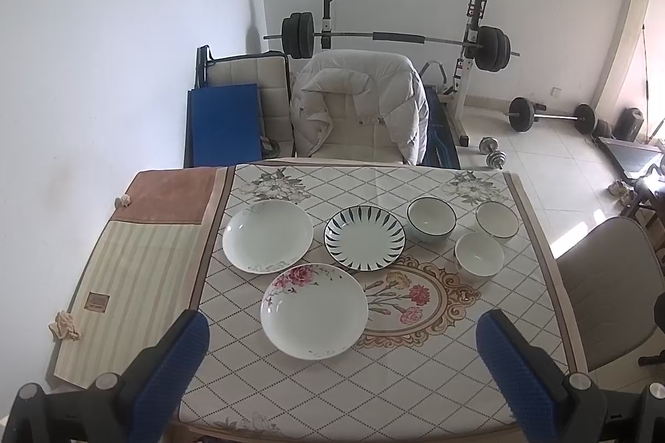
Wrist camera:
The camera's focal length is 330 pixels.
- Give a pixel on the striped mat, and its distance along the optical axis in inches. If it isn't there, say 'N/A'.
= (126, 281), 26 inches
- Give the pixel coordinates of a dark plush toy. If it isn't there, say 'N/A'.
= N/A
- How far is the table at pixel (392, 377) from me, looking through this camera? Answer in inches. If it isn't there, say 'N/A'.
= 21
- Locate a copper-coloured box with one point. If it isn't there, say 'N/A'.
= N/A
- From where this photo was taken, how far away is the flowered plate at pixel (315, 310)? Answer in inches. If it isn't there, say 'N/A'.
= 25
